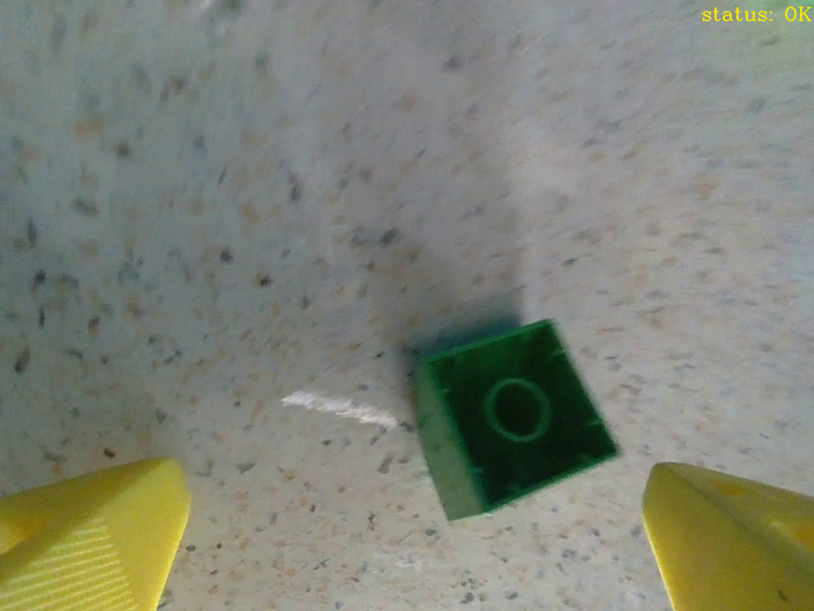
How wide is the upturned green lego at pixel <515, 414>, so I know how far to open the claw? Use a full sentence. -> The upturned green lego at pixel <515, 414> has a width of 3.8 centimeters.
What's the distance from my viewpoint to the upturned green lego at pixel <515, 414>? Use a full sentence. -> The upturned green lego at pixel <515, 414> has a depth from the camera of 10.6 centimeters.
